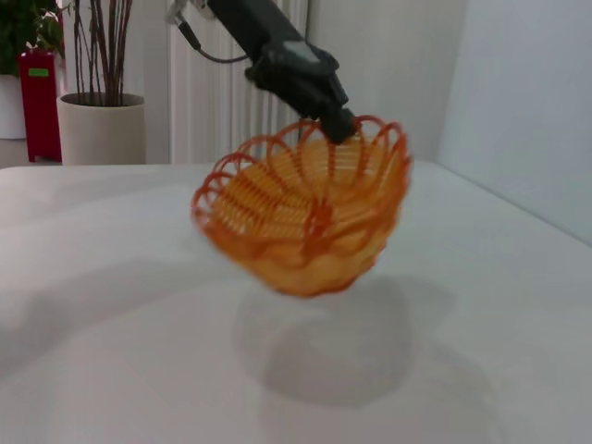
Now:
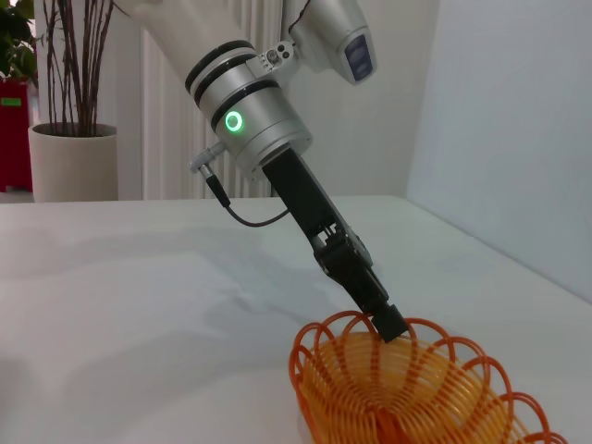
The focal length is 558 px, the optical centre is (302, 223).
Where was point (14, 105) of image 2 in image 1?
[41, 76]
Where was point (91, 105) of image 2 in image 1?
[117, 75]
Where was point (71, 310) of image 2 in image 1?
[116, 263]
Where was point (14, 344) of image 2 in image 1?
[64, 293]
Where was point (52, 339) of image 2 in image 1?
[100, 289]
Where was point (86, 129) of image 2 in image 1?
[113, 98]
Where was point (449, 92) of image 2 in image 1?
[483, 53]
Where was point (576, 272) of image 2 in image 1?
out of view
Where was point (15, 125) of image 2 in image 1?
[42, 95]
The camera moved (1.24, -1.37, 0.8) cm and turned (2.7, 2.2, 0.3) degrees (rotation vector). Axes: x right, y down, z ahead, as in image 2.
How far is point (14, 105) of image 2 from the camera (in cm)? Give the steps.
Same point in image 1: (41, 76)
Lens distortion: small
With the camera's turn undone = (41, 76) rotated by (-2.7, -2.2, -0.3) degrees = (17, 103)
Parallax in x = 17 - 14 = 3 px, too small to triangulate
Estimated depth: about 278.9 cm
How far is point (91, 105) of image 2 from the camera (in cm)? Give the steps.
Same point in image 1: (117, 75)
Lens distortion: small
With the camera's turn undone = (117, 75) rotated by (-2.7, -2.2, -0.3) degrees = (94, 102)
Parallax in x = 94 - 91 = 3 px, too small to triangulate
Estimated depth: about 226.0 cm
